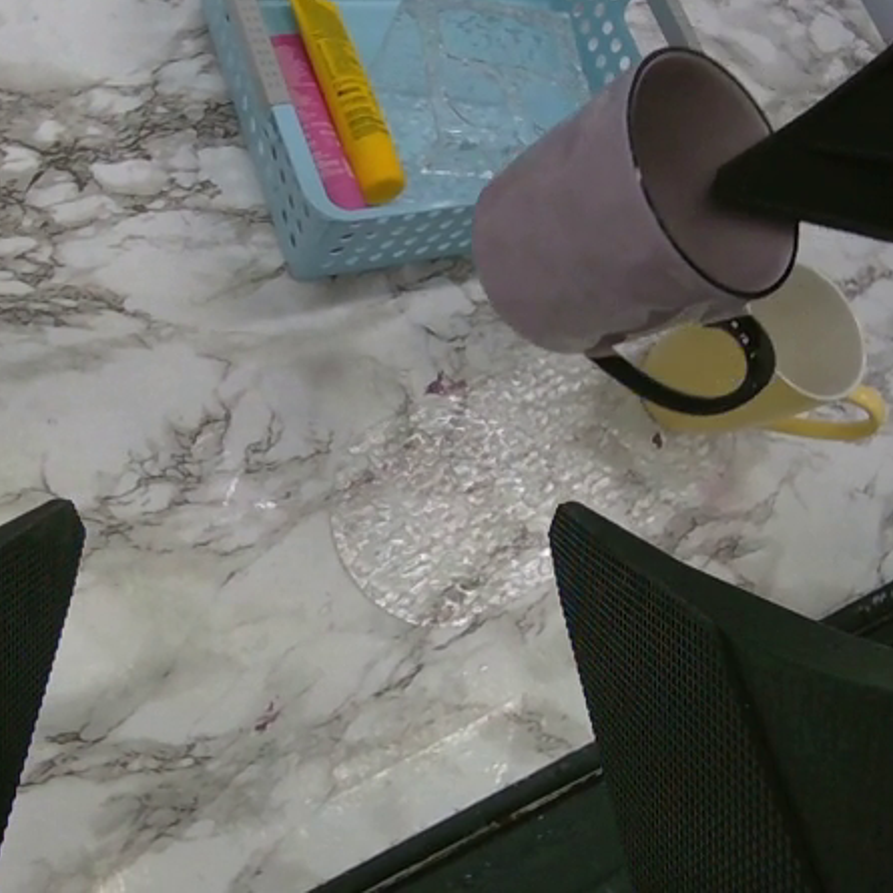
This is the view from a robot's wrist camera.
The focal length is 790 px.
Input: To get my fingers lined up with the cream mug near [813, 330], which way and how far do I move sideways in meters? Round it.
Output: right 0.27
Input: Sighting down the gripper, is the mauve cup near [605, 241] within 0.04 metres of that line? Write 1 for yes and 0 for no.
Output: 0
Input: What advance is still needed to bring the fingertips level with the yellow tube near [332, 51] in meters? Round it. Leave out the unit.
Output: 0.38
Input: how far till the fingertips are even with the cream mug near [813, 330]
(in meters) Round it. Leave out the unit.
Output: 0.24
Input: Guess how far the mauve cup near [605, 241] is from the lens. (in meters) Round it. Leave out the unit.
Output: 0.26
